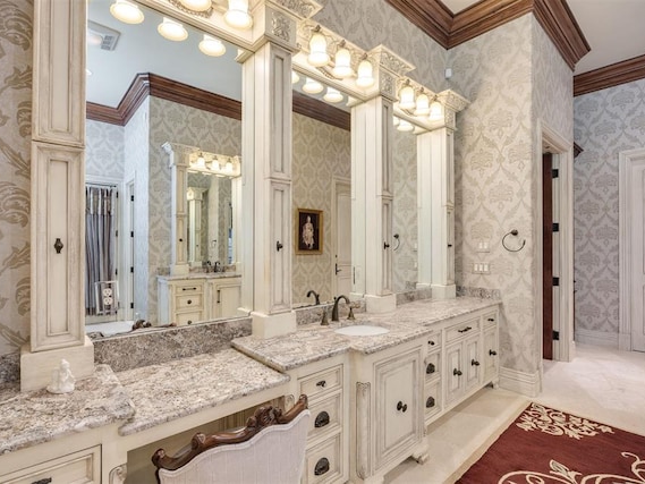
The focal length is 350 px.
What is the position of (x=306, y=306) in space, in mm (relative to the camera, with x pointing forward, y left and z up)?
(2333, 110, -430)

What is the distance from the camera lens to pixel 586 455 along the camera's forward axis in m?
2.23

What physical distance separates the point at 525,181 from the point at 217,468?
3294 millimetres

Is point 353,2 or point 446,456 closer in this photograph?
point 446,456

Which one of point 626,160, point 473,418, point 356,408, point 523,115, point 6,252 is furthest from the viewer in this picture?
point 626,160

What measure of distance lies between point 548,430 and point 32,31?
3660 millimetres

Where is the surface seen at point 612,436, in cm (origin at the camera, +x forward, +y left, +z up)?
(245, -195, -131)

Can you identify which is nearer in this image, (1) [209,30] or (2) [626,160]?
(1) [209,30]

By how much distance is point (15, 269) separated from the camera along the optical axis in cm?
127

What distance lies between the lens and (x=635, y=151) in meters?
4.42

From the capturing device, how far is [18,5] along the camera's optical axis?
4.23 ft

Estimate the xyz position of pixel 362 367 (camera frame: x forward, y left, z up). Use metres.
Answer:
(1.75, -0.19, -0.63)

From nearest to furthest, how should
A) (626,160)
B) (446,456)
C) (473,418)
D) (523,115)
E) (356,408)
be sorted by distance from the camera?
(356,408) < (446,456) < (473,418) < (523,115) < (626,160)

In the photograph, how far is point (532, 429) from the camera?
100 inches

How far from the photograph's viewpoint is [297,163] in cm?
236

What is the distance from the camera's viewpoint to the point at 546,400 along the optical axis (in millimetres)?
3033

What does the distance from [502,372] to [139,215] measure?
3.31 metres

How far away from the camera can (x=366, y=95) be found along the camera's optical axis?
2665 millimetres

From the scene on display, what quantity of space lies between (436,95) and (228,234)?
2.37 meters

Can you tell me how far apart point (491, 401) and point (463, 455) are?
3.14 ft

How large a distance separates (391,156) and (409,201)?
2.55 ft

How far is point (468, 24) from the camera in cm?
357

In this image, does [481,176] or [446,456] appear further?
[481,176]
